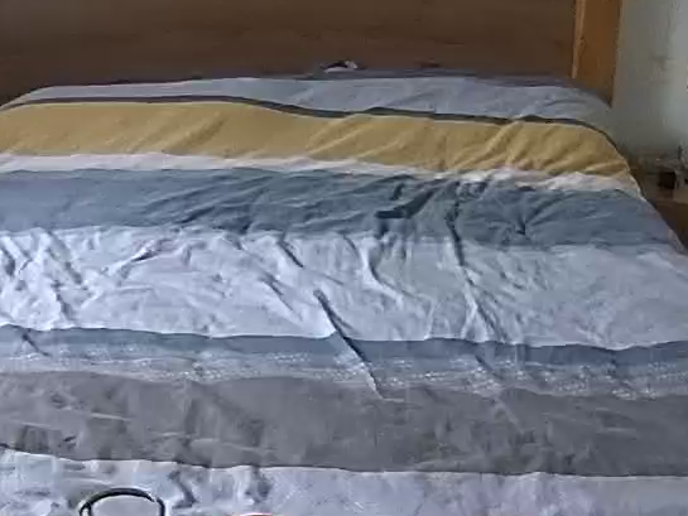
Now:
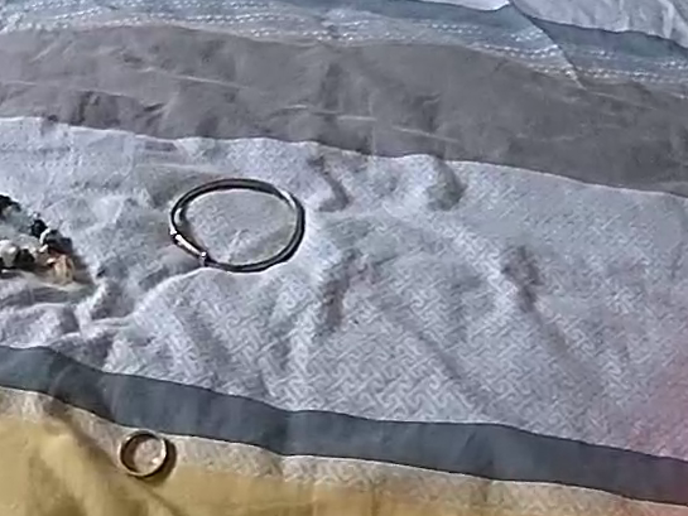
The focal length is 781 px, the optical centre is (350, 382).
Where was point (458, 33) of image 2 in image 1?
[293, 363]
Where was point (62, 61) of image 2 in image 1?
[9, 399]
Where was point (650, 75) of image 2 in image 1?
[439, 375]
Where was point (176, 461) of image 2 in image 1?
out of view
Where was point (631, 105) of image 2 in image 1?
[412, 404]
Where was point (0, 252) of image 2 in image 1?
out of view
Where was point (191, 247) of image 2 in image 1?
out of view
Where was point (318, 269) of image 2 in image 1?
out of view
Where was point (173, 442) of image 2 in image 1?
out of view
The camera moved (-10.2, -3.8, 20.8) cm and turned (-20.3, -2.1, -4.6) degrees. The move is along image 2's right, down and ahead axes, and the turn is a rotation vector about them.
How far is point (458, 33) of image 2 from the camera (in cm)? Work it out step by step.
Same point in image 1: (293, 363)
Lens distortion: too large to triangulate
Depth by eye ≈ 55.1 cm
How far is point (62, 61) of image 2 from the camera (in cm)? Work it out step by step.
Same point in image 1: (9, 399)
Lens distortion: too large to triangulate
Depth by eye ≈ 49.3 cm
